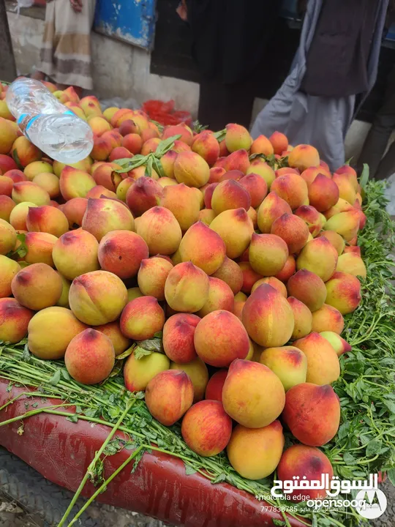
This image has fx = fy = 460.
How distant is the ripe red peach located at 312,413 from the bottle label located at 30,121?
58.7cm

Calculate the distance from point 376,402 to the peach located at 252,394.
18.1cm

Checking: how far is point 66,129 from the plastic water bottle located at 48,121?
3.3cm

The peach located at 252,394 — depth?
44.0cm

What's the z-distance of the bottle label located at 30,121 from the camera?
71.9cm

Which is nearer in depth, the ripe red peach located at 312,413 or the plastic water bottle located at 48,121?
the ripe red peach

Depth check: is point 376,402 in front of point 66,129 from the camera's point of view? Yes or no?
yes

